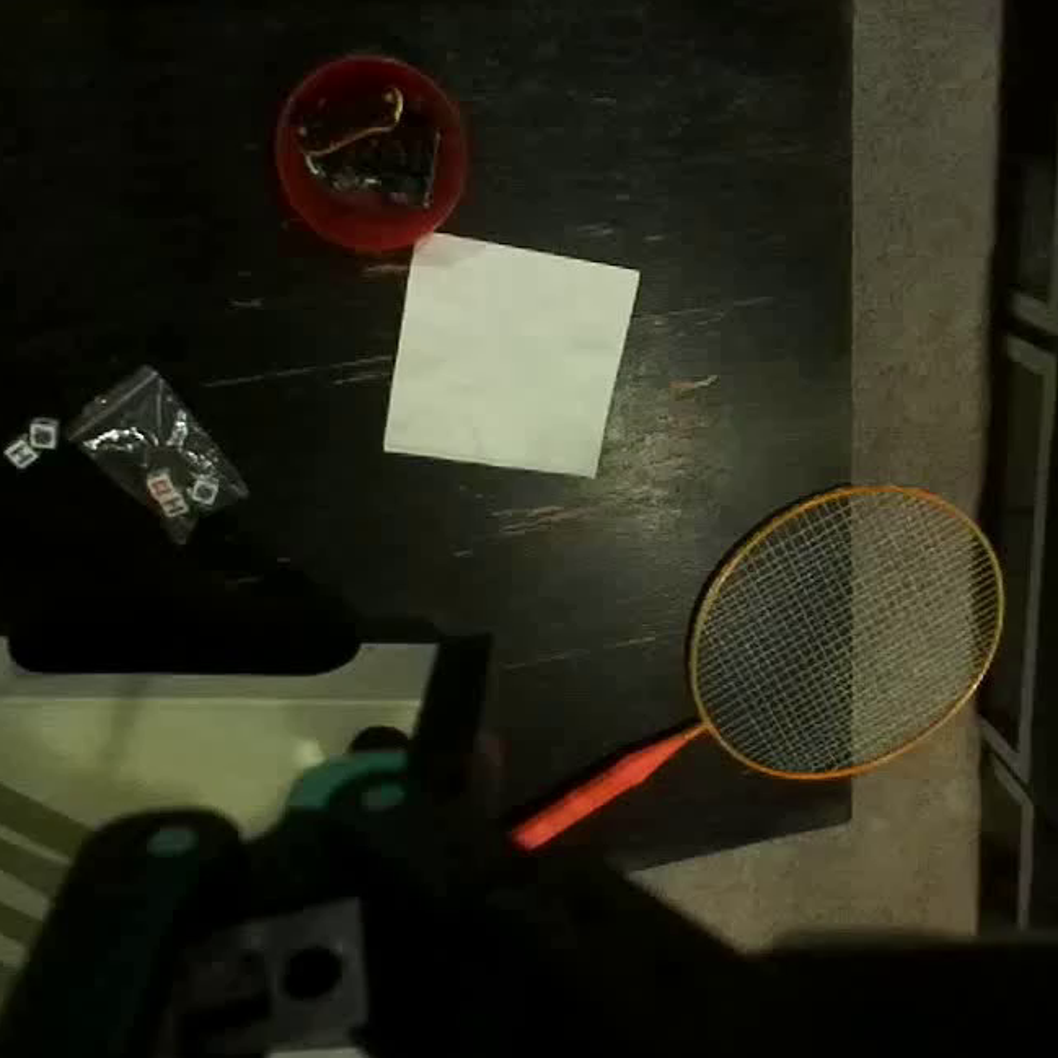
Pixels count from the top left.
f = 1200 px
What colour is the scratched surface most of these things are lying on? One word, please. Black
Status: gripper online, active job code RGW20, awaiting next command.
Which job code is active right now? The active job code is RGW20.
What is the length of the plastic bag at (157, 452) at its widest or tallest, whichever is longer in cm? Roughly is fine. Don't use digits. eleven centimetres
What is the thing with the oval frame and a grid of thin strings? A racket
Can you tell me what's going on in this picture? A dim view from above shows a dark, scratched surface with an orange racket, a square of white paper, a round red container and a small clear bag with little lettered cubes, with part of a gripper at the bottom.
